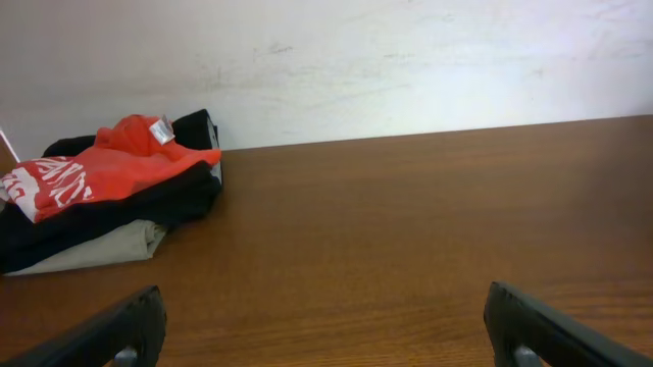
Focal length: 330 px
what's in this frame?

A small stack of fabric items, with a red one on top, sits at the left of a brown wooden surface against a white wall, with two dark gripper fingers at the bottom edge.

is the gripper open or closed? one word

Open

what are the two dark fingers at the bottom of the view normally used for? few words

Grasping and holding objects

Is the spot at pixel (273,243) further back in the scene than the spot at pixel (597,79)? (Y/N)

N.

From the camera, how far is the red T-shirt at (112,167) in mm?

Around 409 millimetres.

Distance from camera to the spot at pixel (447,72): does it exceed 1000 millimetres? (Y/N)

N.

